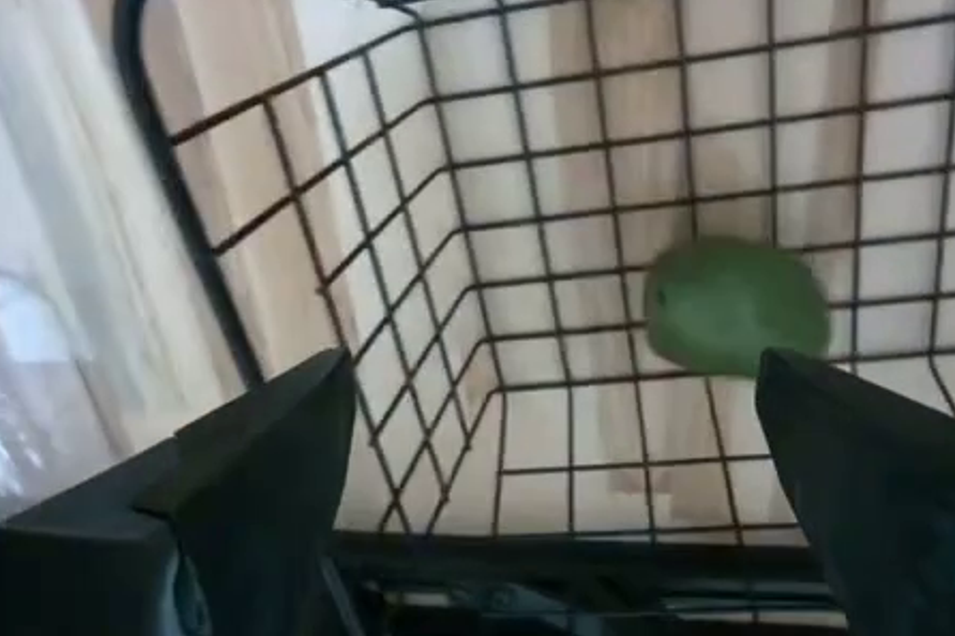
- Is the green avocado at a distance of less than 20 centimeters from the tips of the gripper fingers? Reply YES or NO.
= YES.
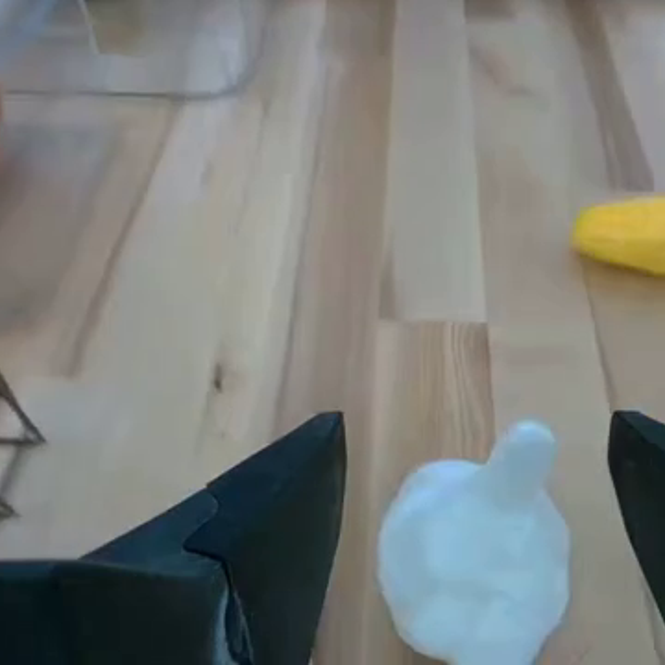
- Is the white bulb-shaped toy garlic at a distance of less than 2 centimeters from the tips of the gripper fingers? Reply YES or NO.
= NO.
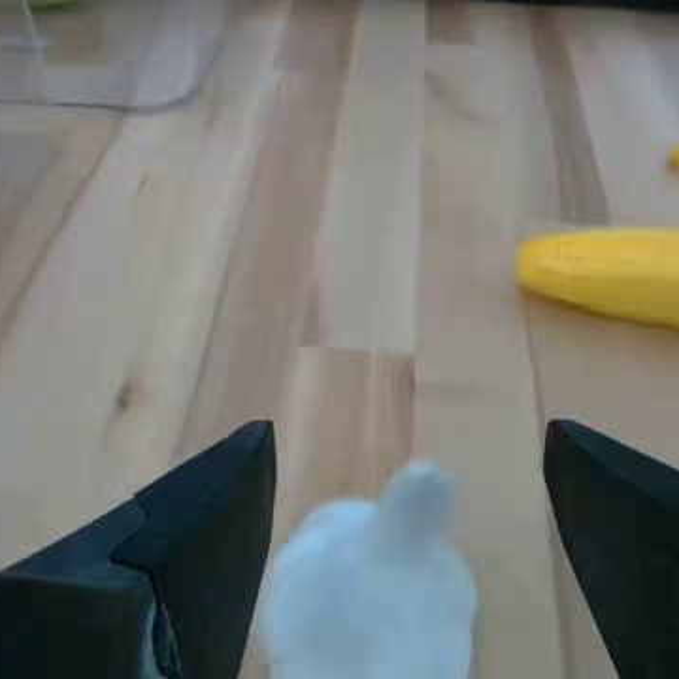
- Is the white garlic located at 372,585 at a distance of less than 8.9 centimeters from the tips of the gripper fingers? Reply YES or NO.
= YES.
